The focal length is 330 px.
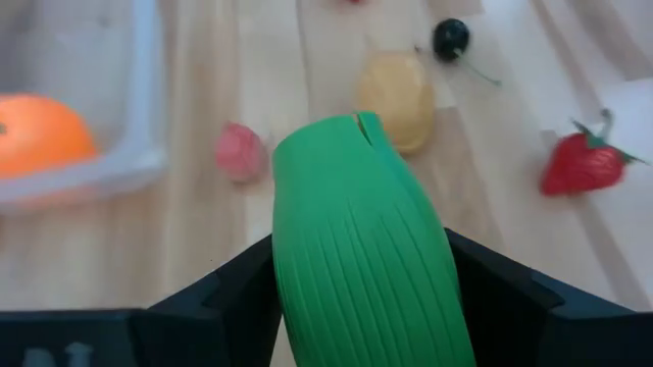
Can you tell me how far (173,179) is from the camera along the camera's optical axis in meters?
0.194

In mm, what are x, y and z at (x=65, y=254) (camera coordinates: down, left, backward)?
(37, 144, -179)

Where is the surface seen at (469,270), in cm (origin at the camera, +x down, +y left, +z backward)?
(2.1, -3.5, -8.2)

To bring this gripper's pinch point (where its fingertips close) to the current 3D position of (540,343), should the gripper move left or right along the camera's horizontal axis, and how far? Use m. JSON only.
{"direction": "right", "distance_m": 0.028}

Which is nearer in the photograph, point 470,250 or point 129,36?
point 470,250

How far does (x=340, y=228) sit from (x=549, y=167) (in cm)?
15.7

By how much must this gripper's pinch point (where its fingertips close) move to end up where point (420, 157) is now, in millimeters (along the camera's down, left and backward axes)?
(-36, -43, -84)

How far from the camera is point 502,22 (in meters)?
0.231

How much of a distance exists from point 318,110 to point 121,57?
0.489 feet

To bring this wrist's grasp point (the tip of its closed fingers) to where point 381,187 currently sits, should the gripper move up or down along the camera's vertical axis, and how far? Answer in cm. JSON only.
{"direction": "up", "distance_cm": 1.9}

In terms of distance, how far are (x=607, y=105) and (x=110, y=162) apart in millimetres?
275

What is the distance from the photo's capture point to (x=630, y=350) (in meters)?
0.043

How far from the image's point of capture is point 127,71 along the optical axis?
22.7 centimetres

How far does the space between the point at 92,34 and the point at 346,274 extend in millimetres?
281

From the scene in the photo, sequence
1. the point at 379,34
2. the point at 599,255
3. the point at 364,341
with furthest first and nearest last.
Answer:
1. the point at 379,34
2. the point at 599,255
3. the point at 364,341

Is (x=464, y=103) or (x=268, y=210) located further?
(x=464, y=103)

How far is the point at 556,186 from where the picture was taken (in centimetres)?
17.3

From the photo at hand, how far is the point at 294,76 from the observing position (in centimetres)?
22.0

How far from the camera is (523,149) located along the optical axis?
192mm

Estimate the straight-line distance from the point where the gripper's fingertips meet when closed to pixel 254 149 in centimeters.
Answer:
9.5

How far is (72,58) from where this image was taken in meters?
0.232

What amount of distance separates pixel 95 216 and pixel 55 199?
0.023m

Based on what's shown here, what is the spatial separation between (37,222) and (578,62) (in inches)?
13.64

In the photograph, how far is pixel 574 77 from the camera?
210 millimetres

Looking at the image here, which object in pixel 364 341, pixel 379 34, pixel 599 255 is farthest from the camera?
pixel 379 34

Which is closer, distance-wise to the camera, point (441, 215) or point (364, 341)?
point (364, 341)

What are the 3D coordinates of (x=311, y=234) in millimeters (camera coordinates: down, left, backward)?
(11, 4, -76)
